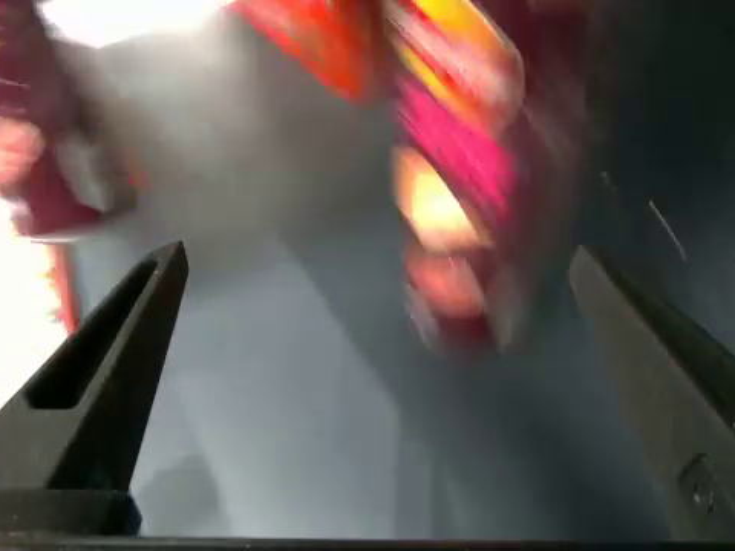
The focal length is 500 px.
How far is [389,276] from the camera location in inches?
12.81

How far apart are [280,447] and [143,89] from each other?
0.409 m

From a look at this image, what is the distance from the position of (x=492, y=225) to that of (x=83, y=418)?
16.2 cm

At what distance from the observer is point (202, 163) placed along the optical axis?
0.414m

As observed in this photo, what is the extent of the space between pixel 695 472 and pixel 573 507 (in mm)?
177

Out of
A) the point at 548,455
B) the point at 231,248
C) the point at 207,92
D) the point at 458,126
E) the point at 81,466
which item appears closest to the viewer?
the point at 81,466

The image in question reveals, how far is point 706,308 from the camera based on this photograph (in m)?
0.260

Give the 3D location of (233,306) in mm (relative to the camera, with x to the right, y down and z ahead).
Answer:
(-87, 20, 318)

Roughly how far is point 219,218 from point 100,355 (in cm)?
29.6

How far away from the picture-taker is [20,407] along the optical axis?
0.072 meters

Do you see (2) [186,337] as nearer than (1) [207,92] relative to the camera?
Yes

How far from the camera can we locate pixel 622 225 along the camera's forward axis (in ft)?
0.945

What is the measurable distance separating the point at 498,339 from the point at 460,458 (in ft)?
0.222

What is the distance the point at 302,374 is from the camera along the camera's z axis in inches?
11.27

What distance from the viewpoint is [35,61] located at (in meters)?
0.214

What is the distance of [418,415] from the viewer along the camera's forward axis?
268mm

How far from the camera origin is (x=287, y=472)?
25.3cm

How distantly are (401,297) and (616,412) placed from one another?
0.132 m

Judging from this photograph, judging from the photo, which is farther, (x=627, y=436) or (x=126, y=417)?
(x=627, y=436)

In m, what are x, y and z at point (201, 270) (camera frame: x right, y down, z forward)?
(-0.115, -0.004, 0.340)

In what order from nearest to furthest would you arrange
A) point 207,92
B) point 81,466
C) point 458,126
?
point 81,466 < point 458,126 < point 207,92

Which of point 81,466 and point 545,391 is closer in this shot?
point 81,466

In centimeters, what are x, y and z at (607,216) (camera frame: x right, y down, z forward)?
(13.7, -3.4, 29.3)
